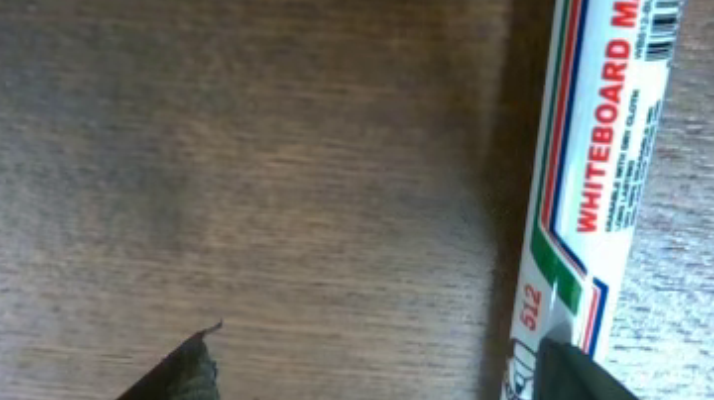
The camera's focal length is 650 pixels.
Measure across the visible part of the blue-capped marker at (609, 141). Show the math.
Actual size: about 1.5 cm
Endpoints: (540, 126), (651, 150)
Size in the image = sqrt((651 - 540)^2 + (150 - 126)^2) = 114 px
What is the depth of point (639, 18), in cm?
7.8
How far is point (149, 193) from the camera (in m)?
0.109
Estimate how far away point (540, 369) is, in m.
0.094
